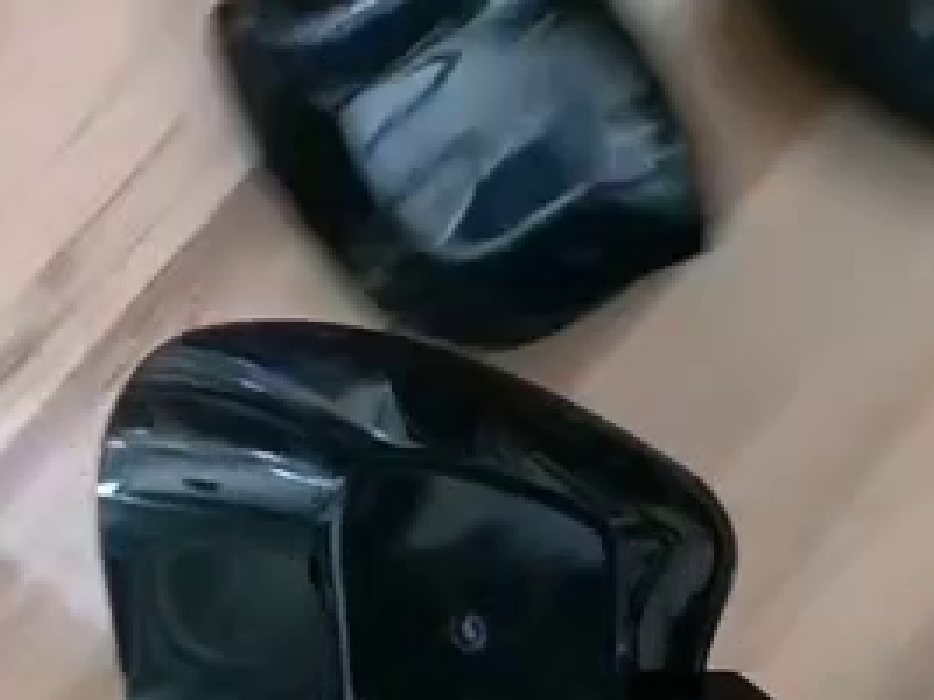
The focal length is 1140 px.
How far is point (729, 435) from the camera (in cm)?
28.5
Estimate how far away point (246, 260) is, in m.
0.255
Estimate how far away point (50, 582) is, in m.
0.260
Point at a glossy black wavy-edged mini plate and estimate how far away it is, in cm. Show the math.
Location: (446, 82)
Opposite edges: (299, 210), (634, 43)
Size in the image = sqrt((634 - 299)^2 + (210 - 43)^2) = 374 px
Physical size ≈ 8.0 cm
Depth = focal length * physical size / size in the image = 1140 * 8.0 / 374 = 24.4 cm
